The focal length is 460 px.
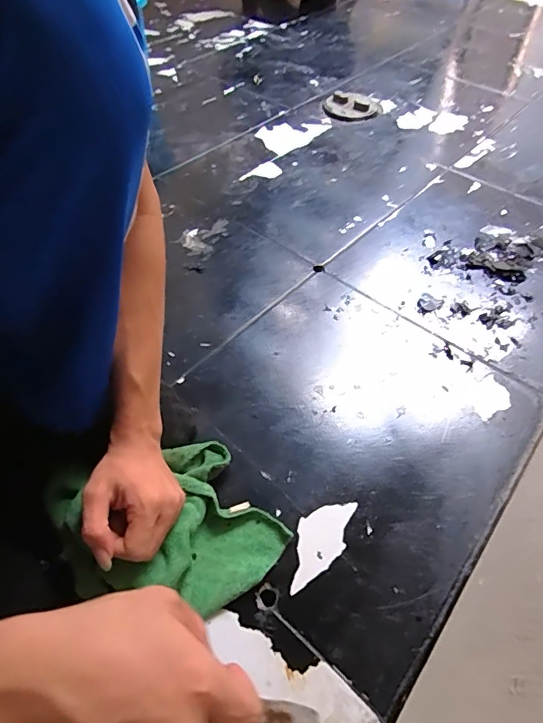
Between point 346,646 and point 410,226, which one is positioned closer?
point 346,646

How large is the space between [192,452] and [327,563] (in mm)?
184

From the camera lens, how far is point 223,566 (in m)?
0.453

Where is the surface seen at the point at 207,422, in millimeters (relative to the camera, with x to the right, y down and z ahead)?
(-79, 75, 564)

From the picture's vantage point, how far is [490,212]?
85.9cm

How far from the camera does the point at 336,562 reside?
1.518ft

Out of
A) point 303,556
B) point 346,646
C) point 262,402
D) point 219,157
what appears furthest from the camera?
point 219,157

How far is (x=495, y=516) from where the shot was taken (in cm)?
49.3

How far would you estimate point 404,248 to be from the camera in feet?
2.616

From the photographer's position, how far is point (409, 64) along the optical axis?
55.00 inches

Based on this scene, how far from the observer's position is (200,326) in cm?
68.3

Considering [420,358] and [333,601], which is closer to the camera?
[333,601]

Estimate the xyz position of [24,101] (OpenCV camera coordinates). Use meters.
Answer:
(-0.119, -0.126, 0.222)

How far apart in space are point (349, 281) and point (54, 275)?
0.508 m

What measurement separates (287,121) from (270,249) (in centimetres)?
50.0

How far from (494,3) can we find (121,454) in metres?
2.324

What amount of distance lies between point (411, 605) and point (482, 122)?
113.9cm

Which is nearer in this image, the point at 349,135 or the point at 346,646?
the point at 346,646

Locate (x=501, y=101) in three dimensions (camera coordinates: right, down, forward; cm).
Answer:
(60.2, -68.0, 119.8)

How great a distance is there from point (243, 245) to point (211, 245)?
55 mm

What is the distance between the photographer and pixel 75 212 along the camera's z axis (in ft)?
0.910

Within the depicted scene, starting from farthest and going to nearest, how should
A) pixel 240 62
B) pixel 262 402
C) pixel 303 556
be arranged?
1. pixel 240 62
2. pixel 262 402
3. pixel 303 556

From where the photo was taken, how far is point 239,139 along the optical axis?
1062 millimetres
